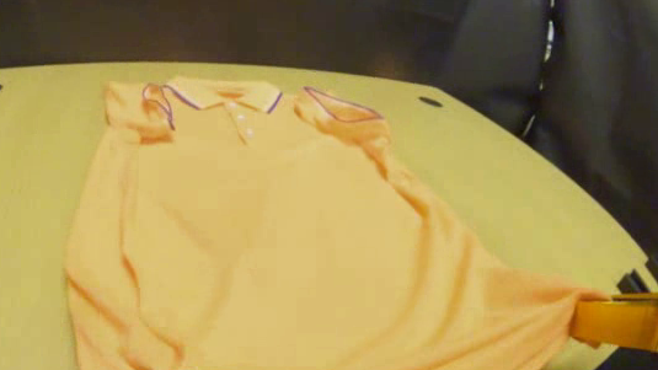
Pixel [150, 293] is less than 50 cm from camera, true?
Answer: yes
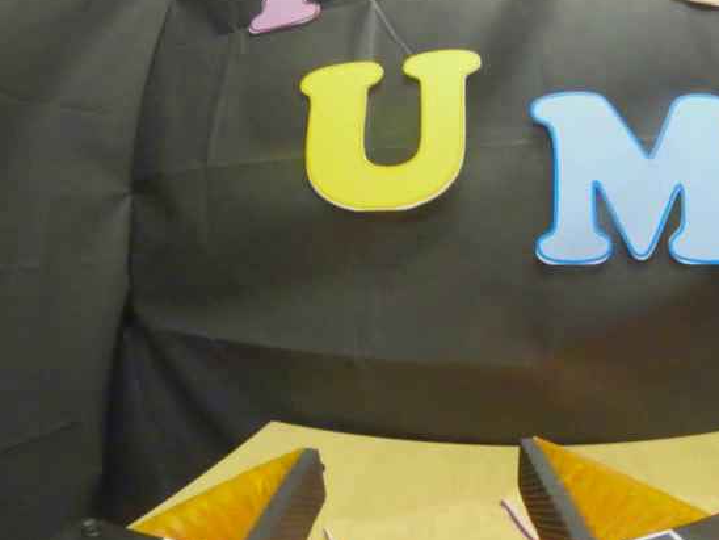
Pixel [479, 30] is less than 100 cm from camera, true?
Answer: yes
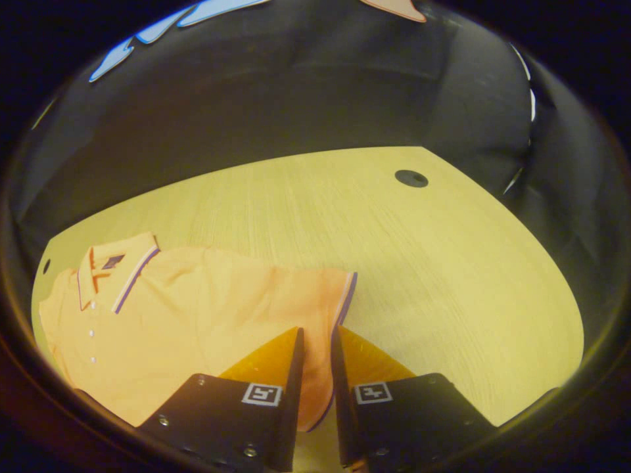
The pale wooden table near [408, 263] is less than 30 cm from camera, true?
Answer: yes
